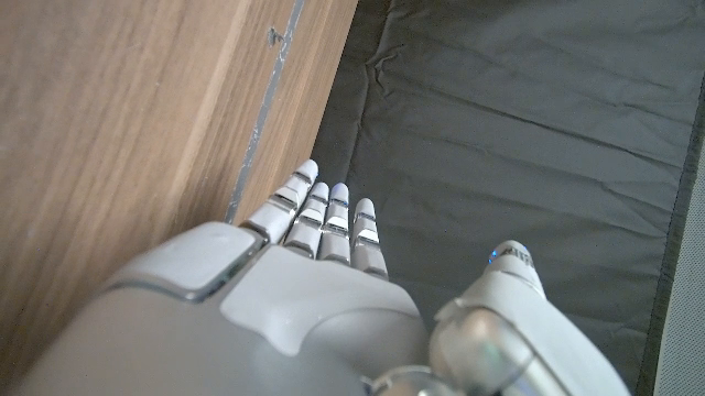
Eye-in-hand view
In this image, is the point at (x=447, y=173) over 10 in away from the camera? yep
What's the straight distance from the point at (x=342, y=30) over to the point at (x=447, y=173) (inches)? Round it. 13 in
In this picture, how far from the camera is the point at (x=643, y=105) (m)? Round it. 0.56 m
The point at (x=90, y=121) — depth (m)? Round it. 0.09 m
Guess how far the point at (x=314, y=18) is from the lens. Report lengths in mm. 305 mm
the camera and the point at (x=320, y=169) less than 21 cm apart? nope
